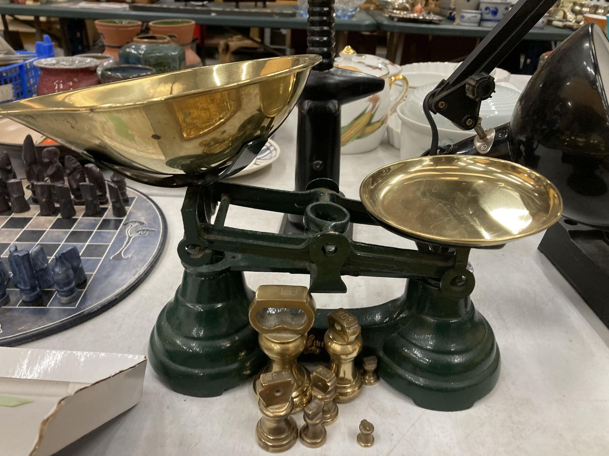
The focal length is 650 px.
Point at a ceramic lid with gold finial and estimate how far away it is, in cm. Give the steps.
Position in the image: (365, 63)
Edge pixels: (337, 57), (399, 71)
Span in the image = √((399 - 337)² + (71 - 57)²) = 64 px
Actual span ≈ 8.8 cm
Depth = focal length × actual span / span in the image = 650 × 8.8 / 64 = 89.4 cm
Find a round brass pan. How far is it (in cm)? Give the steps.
Position in the image: (461, 200)
Edge pixels: (359, 193), (562, 206)
Span in the image = √((562 - 359)² + (206 - 193)²) = 203 px
Actual span ≈ 17.4 cm
Depth = focal length × actual span / span in the image = 650 × 17.4 / 203 = 55.7 cm
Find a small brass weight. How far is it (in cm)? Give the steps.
Position in the image: (284, 332)
Edge pixels: (276, 285), (297, 410)
Span in the image = √((297 - 276)² + (410 - 285)²) = 127 px
Actual span ≈ 10.3 cm
Depth = focal length × actual span / span in the image = 650 × 10.3 / 127 = 52.7 cm
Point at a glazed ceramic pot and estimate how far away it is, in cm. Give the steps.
Position in the image: (372, 107)
Edge pixels: (360, 153), (377, 57)
Span in the image = √((377 - 360)² + (153 - 57)²) = 97 px
Actual span ≈ 13.6 cm
Depth = focal length × actual span / span in the image = 650 × 13.6 / 97 = 91.1 cm
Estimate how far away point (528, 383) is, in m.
0.588
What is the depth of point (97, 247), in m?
0.707
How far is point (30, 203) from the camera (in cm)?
78.1
